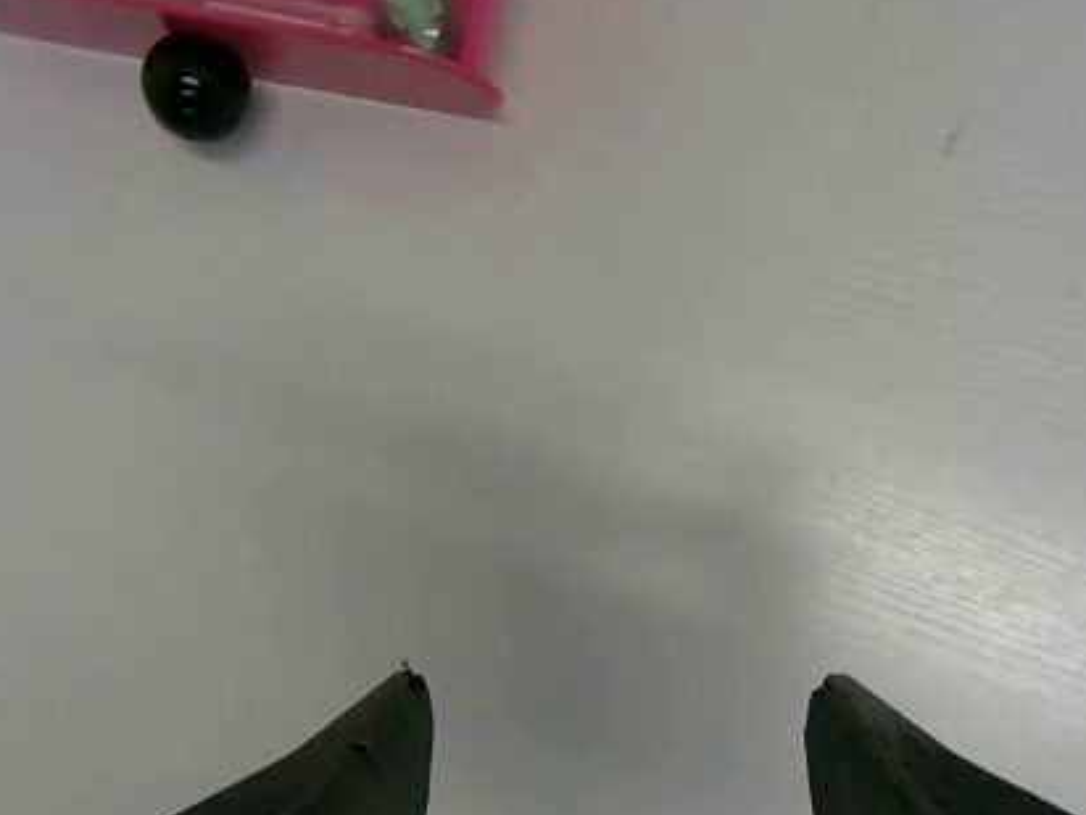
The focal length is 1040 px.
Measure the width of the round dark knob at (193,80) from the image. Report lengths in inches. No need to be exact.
1 in.
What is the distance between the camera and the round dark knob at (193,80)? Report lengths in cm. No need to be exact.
29 cm.
